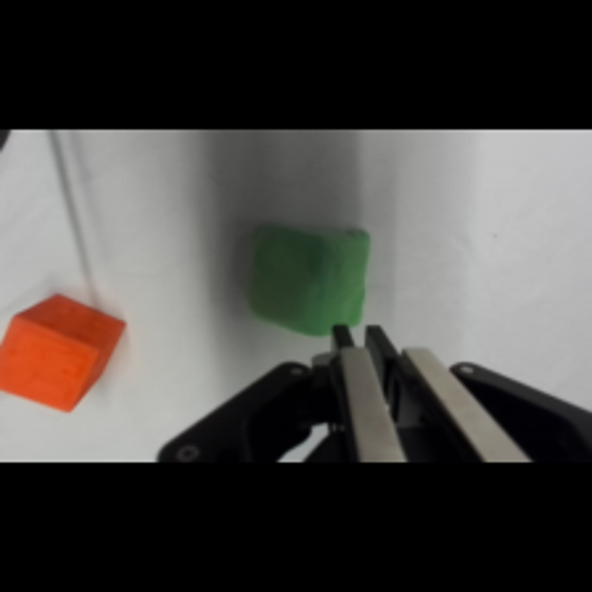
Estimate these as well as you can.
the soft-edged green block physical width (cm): 9
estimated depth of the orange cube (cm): 21
